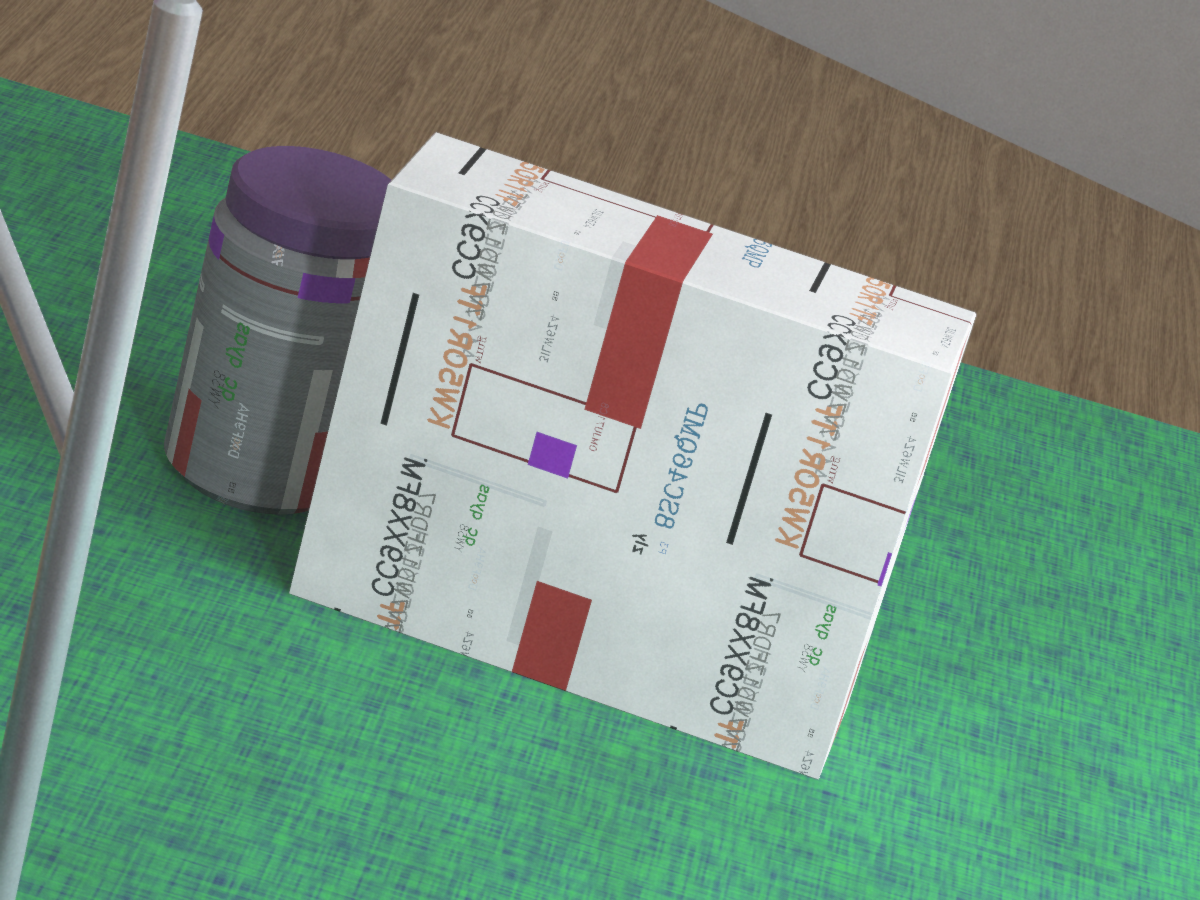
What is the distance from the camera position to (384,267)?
122.2 centimetres

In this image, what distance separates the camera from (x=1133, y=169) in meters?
4.41

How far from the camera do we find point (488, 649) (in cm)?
127.1

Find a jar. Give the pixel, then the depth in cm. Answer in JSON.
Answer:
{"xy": [273, 326], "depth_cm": 128.8}

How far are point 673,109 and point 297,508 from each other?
3.02 metres

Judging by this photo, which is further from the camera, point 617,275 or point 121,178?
point 617,275

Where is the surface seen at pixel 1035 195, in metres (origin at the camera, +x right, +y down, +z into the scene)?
(0.530, -0.310, 4.351)

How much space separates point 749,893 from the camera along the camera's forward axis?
3.890 feet

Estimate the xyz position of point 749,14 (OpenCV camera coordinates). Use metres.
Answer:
(0.195, -0.567, 4.650)

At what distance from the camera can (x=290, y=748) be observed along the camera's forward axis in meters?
1.19

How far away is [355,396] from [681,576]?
13.0 cm

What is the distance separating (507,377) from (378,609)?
106 millimetres

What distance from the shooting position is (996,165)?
4.41 metres

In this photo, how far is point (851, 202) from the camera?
4.18m

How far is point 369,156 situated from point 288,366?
8.775 feet

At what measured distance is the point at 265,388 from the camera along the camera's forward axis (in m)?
1.30

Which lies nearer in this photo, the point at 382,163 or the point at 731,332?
the point at 731,332

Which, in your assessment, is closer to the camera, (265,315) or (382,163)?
(265,315)
